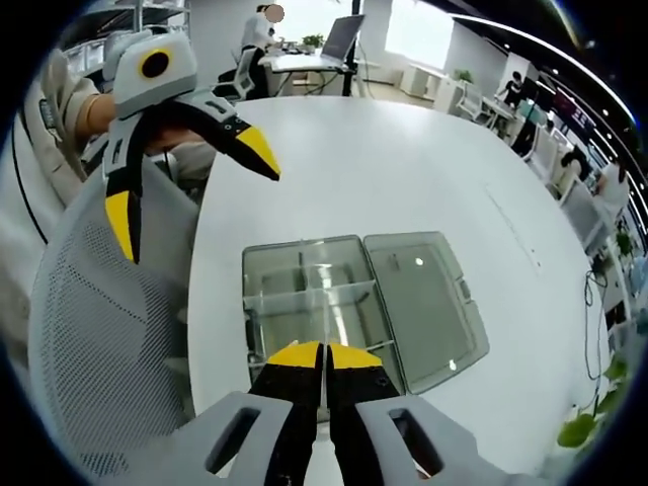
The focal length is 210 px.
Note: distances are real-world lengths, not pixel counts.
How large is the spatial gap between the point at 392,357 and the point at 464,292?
120mm

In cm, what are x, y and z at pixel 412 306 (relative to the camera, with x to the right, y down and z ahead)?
(8.6, 5.8, 19.3)

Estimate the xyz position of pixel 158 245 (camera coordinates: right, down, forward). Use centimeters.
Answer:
(-20.5, -0.2, 20.6)

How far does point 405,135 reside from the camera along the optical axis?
0.464 m

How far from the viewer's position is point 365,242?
0.215 m

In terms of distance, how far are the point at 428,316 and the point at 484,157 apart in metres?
0.609

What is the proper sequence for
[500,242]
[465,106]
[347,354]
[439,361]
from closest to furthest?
[347,354] → [439,361] → [500,242] → [465,106]

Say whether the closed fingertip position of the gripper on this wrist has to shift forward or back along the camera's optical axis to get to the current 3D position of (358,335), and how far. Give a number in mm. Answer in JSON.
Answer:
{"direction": "forward", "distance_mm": 73}

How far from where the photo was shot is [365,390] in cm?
6.4

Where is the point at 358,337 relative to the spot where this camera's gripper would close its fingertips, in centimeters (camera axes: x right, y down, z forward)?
(3.0, 2.8, 7.2)

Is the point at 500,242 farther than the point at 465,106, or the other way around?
the point at 465,106

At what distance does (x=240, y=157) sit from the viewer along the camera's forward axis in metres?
0.146

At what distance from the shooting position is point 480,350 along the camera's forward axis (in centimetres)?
16.2

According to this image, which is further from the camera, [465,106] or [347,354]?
[465,106]

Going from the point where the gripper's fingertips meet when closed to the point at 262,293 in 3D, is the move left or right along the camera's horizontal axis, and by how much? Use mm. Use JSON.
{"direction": "left", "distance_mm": 70}

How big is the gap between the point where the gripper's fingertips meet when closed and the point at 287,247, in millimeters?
105

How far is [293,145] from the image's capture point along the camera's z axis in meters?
0.383

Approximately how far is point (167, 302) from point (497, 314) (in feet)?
1.404

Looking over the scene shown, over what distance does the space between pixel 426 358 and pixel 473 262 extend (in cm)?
17.9

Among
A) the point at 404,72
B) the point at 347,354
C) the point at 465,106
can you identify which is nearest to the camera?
the point at 347,354

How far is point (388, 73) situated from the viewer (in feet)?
10.714

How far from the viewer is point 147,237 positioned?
7.49 inches

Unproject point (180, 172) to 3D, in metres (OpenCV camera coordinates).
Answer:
(-0.644, -0.335, 0.759)

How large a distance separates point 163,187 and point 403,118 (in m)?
0.640

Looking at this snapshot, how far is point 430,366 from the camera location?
0.157m

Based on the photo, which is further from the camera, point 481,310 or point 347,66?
point 347,66

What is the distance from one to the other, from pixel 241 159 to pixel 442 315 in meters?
0.236
